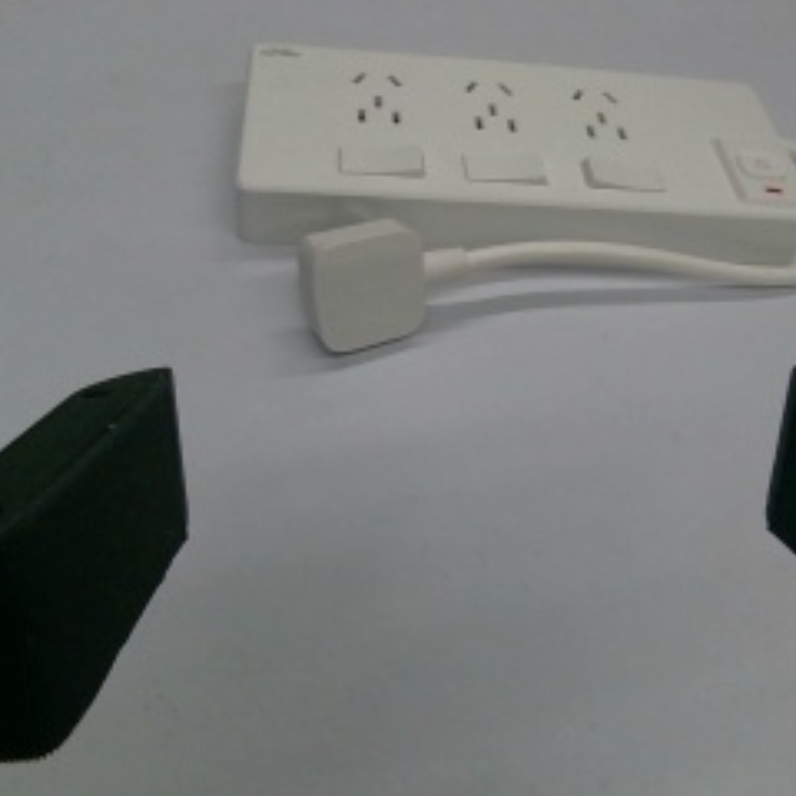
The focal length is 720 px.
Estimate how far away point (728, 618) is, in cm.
19.9
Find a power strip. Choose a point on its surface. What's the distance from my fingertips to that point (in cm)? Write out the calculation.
Where the fingertips would meet: pixel (492, 446), depth ≈ 11.4 cm
Power strip: pixel (495, 154), depth ≈ 26.1 cm
Forward = object depth − fingertip depth = 26.1 − 11.4 = 14.7 cm
Right of the fingertips ≈ 1.4 cm
Down from the fingertips ≈ -9.6 cm
Straight-line distance = √(forward² + right² + down²) = √(14.7² + 1.4² + (-9.6)²) = 17.6 cm
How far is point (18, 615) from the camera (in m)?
0.067
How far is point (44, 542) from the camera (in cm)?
7.0
